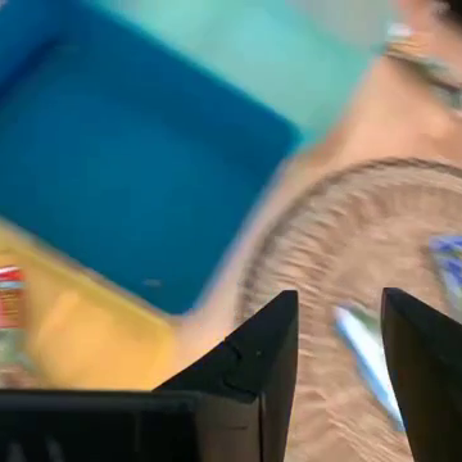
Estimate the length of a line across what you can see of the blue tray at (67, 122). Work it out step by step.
True span ≈ 19.0 cm
Edges: (31, 231), (139, 31)
Apparent span = √((139 - 31)² + (231 - 31)²) = 227 px
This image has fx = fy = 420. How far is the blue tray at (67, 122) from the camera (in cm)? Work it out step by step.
Distance = focal length · true span / apparent span = 420 · 19.0 / 227 = 35.2 cm
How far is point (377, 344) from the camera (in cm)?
35.1
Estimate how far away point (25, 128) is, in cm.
36.5
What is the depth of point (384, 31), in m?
0.495
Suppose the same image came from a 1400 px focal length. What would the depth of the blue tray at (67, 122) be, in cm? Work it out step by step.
Distance = focal length · true span / apparent span = 1400 · 19.0 / 227 = 117.2 cm
